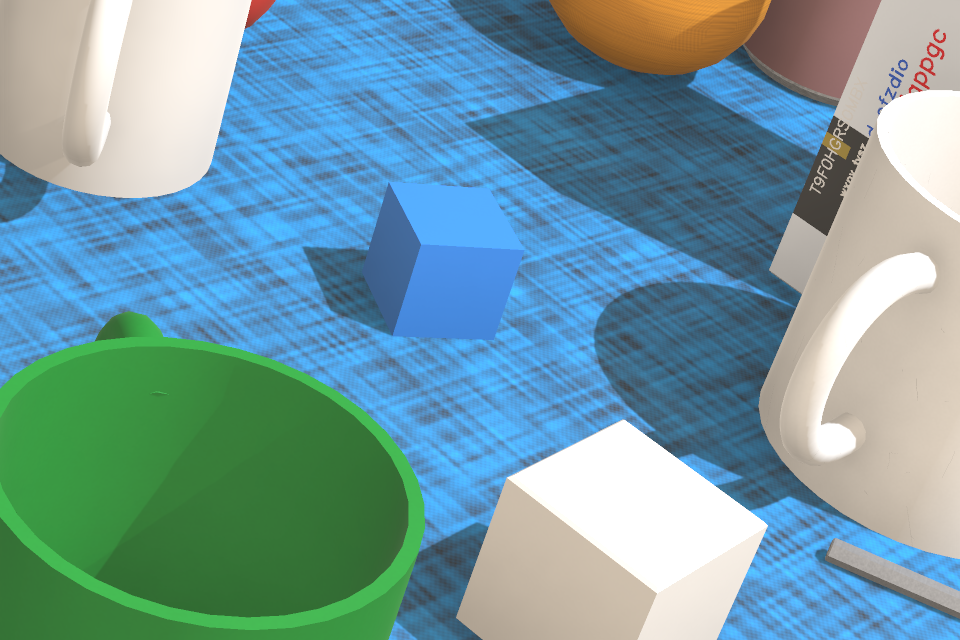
How much more depth does the block at (441, 261) have than the cube at (610, 548)? I need it in inches. Just the number.
Answer: 4
How much more depth does pixel (787, 23) have than pixel (233, 456)? I need it in inches. Just the number.
Answer: 13
What depth would a depth sensor at the camera report for the mug at (196, 498)? I need it in inches. Just the number.
Answer: 17
